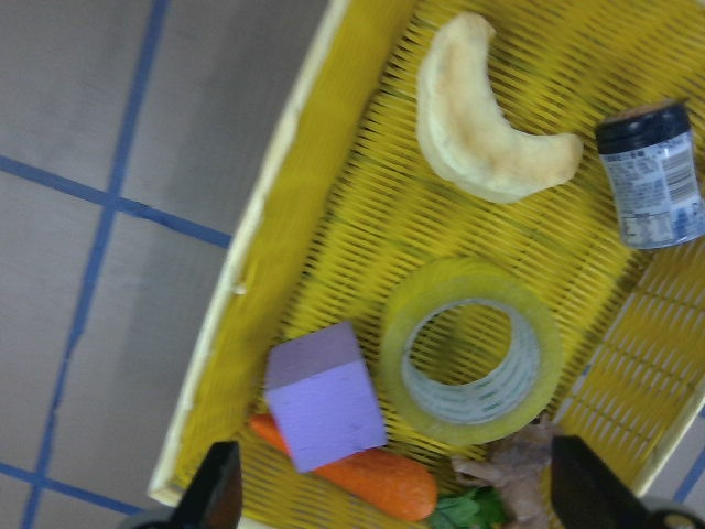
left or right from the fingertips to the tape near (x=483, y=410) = right
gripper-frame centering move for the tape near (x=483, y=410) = 6.9 cm to the right, then 5.2 cm down
